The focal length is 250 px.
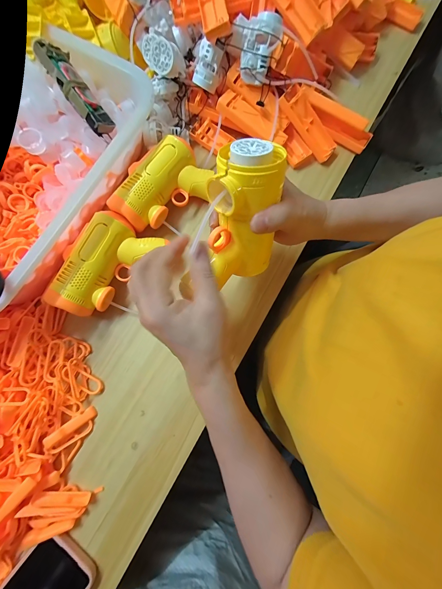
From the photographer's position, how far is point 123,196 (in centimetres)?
31.8

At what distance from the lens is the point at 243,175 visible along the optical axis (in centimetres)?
19.3

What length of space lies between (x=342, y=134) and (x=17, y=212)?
18.98 inches

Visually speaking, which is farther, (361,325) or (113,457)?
(113,457)

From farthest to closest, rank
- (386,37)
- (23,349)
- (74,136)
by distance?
(386,37), (74,136), (23,349)

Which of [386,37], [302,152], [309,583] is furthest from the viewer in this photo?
[386,37]

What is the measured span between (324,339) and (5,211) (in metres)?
0.421

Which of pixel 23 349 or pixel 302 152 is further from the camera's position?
pixel 302 152

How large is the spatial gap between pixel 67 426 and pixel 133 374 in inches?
3.74

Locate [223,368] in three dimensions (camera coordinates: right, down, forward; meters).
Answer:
(0.002, 0.065, 0.217)

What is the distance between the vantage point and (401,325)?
0.180 meters

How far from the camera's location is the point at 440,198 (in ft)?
0.901

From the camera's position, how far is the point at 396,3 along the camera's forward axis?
417 millimetres

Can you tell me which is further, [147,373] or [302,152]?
[302,152]

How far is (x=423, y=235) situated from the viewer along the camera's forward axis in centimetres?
21.9

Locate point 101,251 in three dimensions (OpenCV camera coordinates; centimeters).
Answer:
(-14.9, -5.4, 31.1)

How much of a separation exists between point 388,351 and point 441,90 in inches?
47.80

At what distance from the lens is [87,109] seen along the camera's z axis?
0.310m

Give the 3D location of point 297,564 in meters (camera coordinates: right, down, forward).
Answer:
(0.062, 0.222, 0.204)

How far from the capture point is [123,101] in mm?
344

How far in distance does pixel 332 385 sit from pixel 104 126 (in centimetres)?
40.0

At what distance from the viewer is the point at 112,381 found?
33.3 cm

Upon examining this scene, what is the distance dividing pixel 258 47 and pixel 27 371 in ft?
1.666
